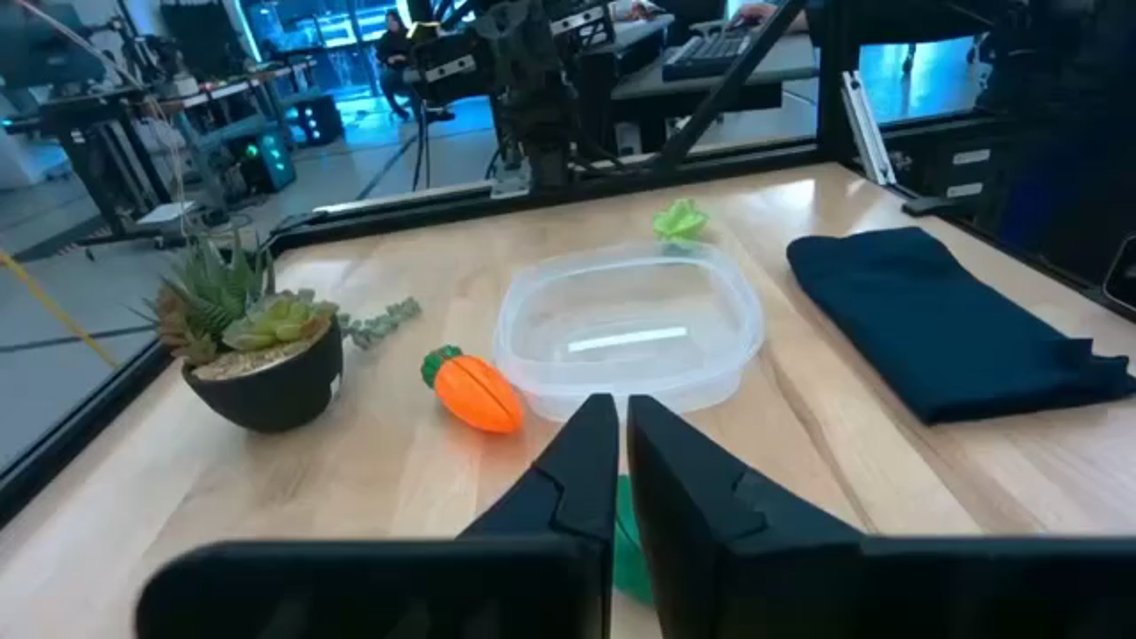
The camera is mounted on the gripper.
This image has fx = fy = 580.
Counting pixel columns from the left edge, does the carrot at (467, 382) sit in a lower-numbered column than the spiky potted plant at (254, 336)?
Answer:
no
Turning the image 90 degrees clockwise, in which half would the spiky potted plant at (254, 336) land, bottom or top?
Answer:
top
